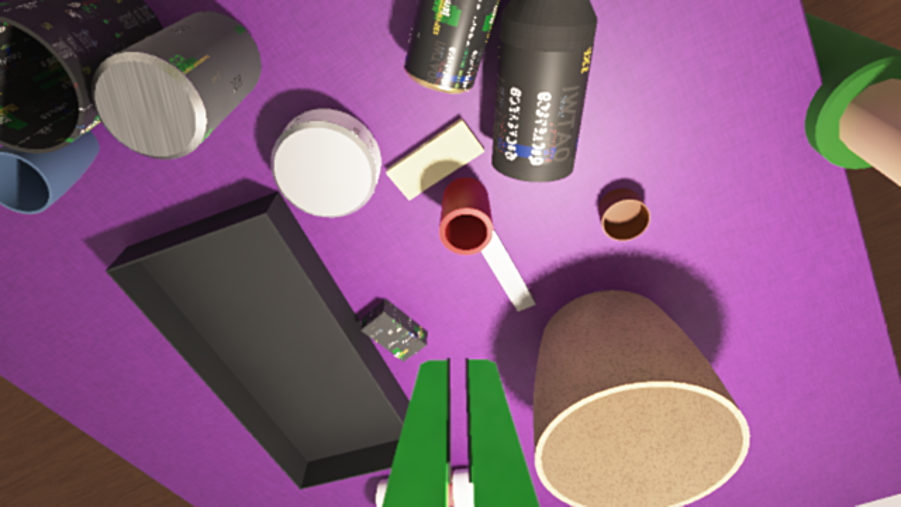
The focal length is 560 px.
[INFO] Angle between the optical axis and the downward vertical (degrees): 34
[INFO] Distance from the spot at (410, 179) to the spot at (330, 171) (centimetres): 7.0
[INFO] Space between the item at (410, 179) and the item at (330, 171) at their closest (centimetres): 0.6
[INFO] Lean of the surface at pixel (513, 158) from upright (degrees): 54
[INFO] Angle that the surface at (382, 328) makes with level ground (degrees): 0
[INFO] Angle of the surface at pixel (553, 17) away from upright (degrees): 58
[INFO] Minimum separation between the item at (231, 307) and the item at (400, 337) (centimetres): 0.6
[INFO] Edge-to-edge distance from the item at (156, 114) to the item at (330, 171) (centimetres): 3.7
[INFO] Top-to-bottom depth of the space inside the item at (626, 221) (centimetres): 2.3
